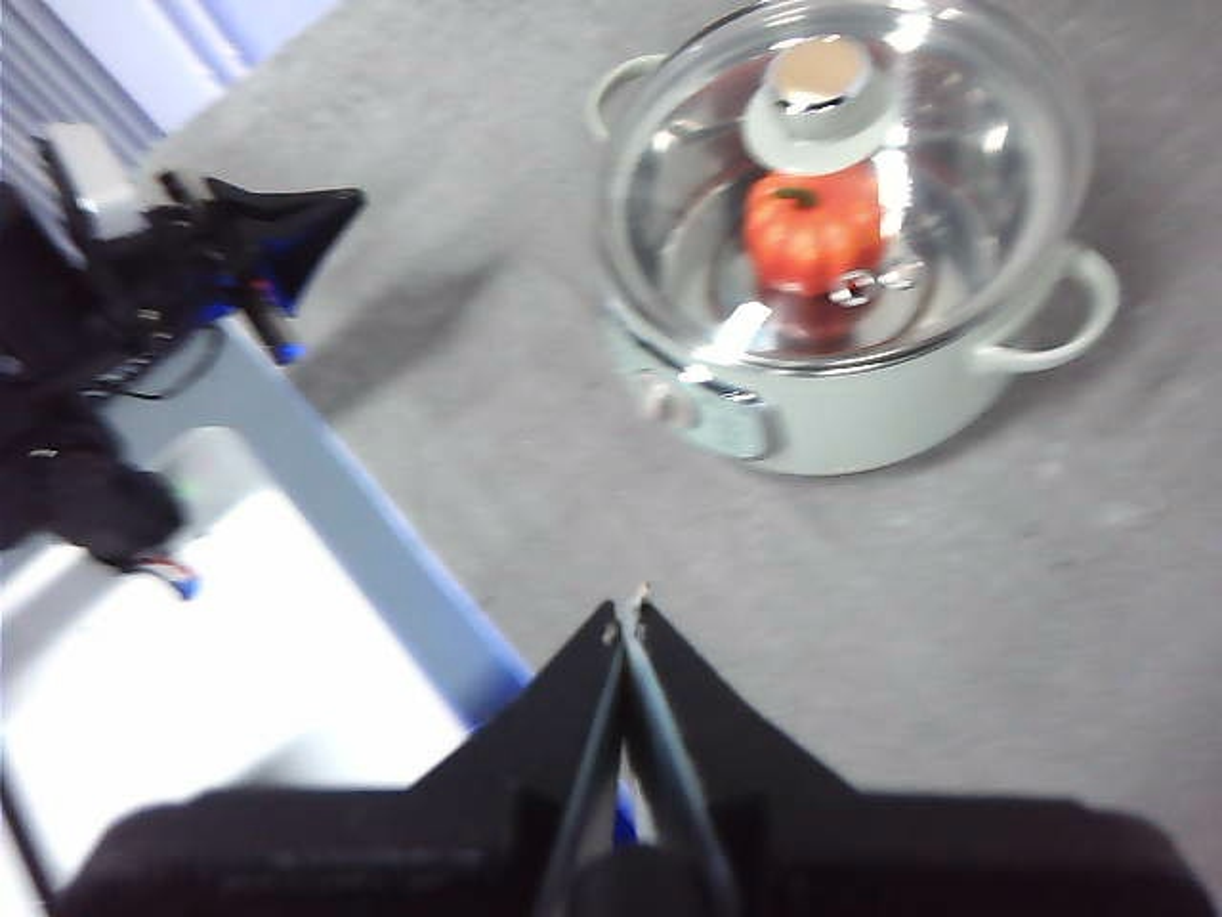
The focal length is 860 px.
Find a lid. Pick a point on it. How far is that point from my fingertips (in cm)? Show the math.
Where the fingertips would meet: pixel (625, 621), depth ≈ 13.4 cm
Lid: pixel (808, 195), depth ≈ 46.6 cm
Ahead = object depth − fingertip depth = 46.6 − 13.4 = 33.2 cm
Right of the fingertips ≈ 9.9 cm
Down from the fingertips ≈ -16.7 cm
Straight-line distance = √(ahead² + right² + down²) = √(33.2² + 9.9² + (-16.7)²) = 38.5 cm
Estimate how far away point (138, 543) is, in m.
0.537
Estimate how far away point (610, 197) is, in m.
0.470
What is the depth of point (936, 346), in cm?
38.9
